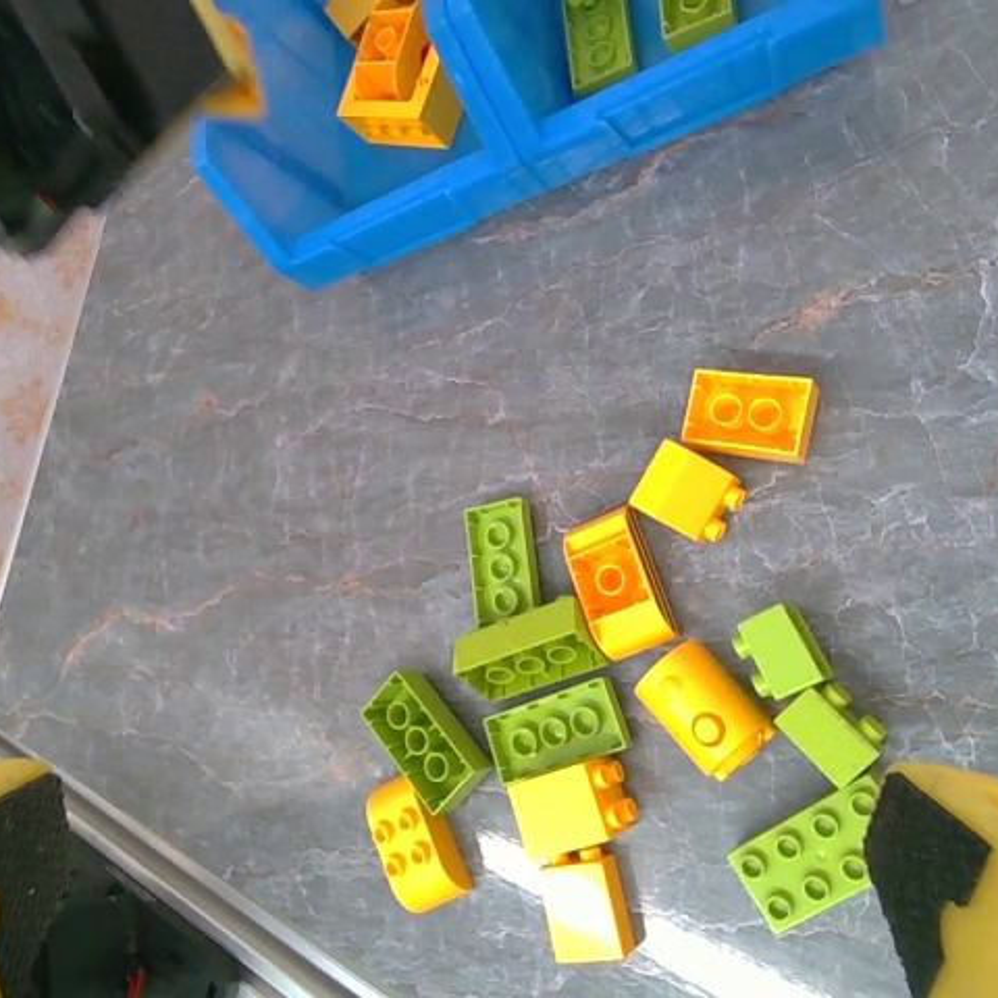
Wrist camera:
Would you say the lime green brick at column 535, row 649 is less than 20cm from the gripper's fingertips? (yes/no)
no
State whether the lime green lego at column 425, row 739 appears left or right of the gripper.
Looks like left.
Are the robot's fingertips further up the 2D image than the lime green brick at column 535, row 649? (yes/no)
No.
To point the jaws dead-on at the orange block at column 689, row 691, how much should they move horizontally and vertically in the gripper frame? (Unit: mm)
To center the orange block at column 689, row 691 on the tool axis, the gripper moves 89mm to the right and 138mm down.
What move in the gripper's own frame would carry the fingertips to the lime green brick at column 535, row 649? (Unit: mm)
The gripper should go 32mm to the right, 150mm down and 227mm forward.
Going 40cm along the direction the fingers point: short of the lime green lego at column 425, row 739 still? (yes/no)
no
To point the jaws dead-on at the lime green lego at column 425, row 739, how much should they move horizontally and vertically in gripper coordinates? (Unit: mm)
The alignment correction needed for the lime green lego at column 425, row 739 in the gripper's frame is 19mm to the left and 204mm down.
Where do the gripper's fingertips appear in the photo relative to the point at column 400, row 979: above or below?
In the photo, the gripper's fingertips are above the point at column 400, row 979.
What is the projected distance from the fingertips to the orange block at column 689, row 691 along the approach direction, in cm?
Around 18.5cm to go.
